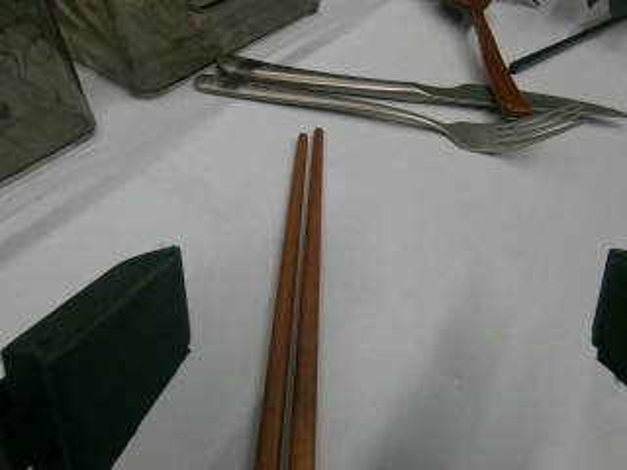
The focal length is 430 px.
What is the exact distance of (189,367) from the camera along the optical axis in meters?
0.132

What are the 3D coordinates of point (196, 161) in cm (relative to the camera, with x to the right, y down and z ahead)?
(-5.0, -3.2, 18.9)

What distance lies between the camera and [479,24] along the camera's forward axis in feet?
0.866

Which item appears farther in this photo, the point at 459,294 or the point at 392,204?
the point at 392,204

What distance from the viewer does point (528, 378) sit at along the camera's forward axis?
0.439 feet

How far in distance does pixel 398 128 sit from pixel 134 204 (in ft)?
0.416

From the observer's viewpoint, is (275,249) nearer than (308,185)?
Yes

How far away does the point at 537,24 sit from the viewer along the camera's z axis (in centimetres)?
30.9

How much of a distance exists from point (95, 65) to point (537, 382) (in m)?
0.239

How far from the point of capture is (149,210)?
170mm

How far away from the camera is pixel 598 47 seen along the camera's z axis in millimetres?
292

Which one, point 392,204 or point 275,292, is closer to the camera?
point 275,292

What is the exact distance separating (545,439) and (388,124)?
15.4 centimetres

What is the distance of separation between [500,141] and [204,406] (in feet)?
0.577

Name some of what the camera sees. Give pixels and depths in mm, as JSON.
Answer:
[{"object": "brown chopsticks", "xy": [308, 296], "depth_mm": 145}]

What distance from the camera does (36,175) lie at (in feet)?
0.584

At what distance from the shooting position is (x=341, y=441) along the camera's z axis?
12.0cm

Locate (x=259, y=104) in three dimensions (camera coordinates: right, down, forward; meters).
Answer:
(-0.026, -0.065, 0.217)
